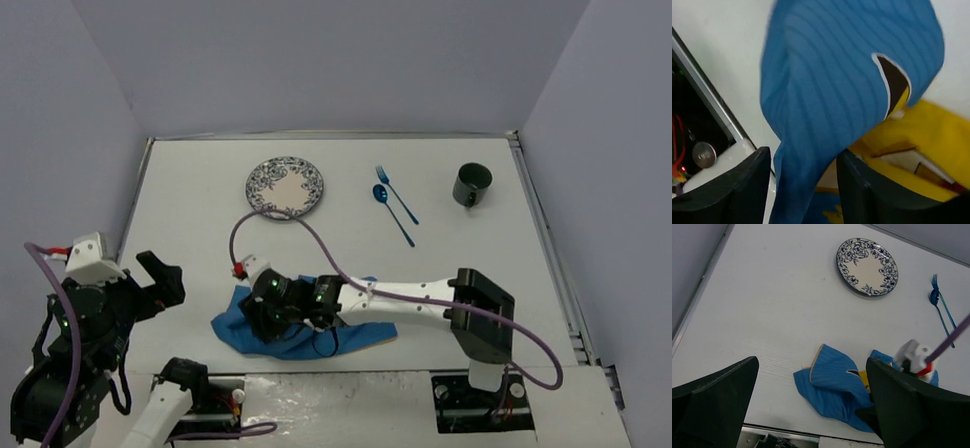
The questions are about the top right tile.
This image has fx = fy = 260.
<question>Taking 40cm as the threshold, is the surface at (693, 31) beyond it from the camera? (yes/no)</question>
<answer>no</answer>
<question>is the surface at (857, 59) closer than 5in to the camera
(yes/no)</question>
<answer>no</answer>
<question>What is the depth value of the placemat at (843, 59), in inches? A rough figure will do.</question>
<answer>6in</answer>
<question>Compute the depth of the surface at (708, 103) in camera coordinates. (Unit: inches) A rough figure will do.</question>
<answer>10in</answer>
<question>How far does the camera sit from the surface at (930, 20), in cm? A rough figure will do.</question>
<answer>21cm</answer>
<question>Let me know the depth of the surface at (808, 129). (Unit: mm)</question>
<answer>132mm</answer>
